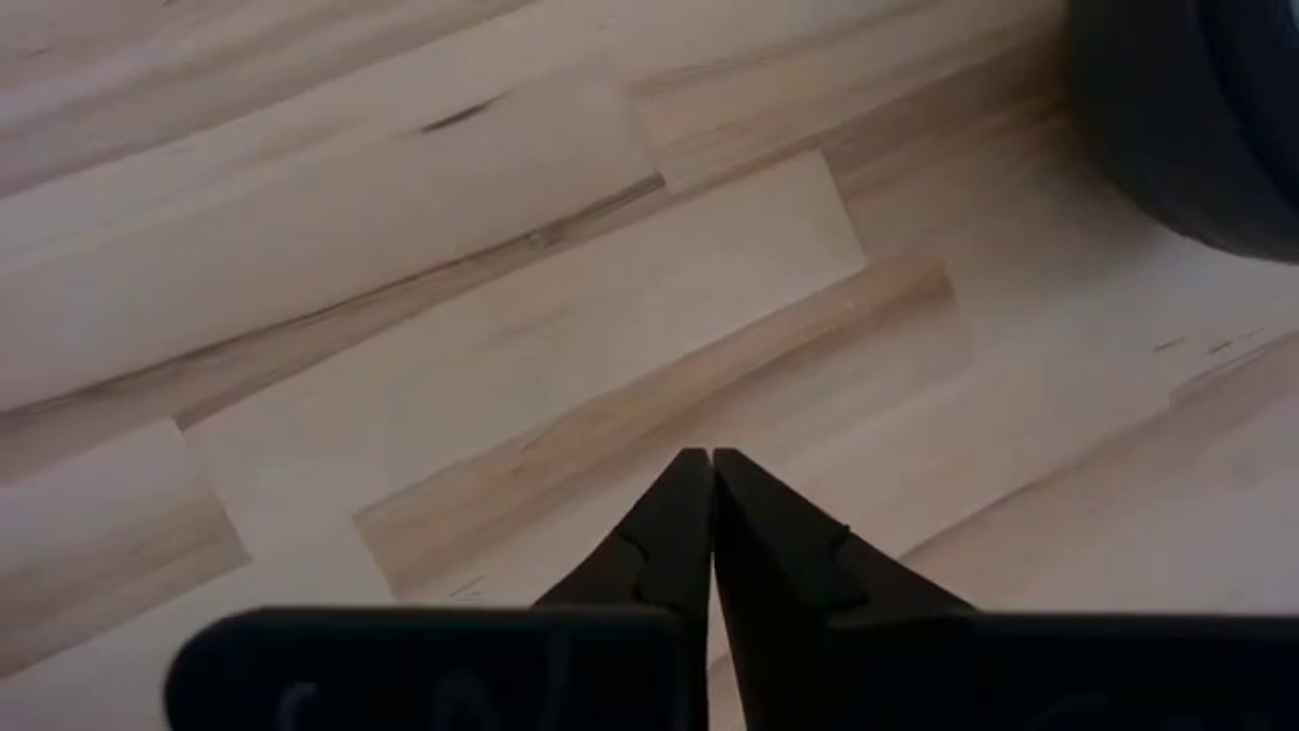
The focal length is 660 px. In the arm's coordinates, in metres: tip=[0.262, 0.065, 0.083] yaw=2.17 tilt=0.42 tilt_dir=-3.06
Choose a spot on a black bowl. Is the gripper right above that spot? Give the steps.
Black bowl: pixel (1184, 63)
Where the gripper would land: (622, 439)
Gap right in the image ~ 0.121 m
Gap up in the image ~ 0.092 m
Image right, in the arm's axes = (cos(yaw), sin(yaw)) = (cos(2.17), sin(2.17)) = (-0.564, 0.826)
Image up, in the arm's axes = (-sin(yaw), cos(yaw)) = (-0.826, -0.564)
Move = gap right * image right + gap up * image up = 0.121 * (-0.564, 0.826) + 0.092 * (-0.826, -0.564) = (-0.144, 0.048) m
New position = tip + move = (0.262, 0.065) + (-0.144, 0.048) = (0.118, 0.113) m
Length of the move = sqrt((-0.144)**2 + 0.048**2) = 0.152 m
Lined up (within 0.02 m)? 0.152 >= 0.02, so no
